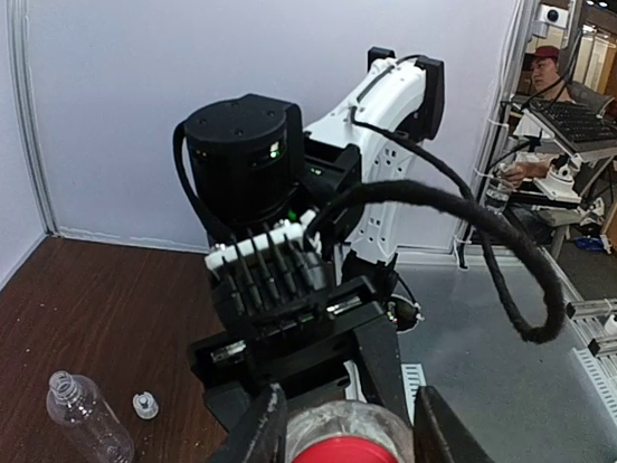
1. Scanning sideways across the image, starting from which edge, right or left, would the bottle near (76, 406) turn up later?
right
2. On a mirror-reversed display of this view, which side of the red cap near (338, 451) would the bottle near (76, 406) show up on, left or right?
right
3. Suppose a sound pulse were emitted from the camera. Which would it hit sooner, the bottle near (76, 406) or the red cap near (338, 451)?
the red cap
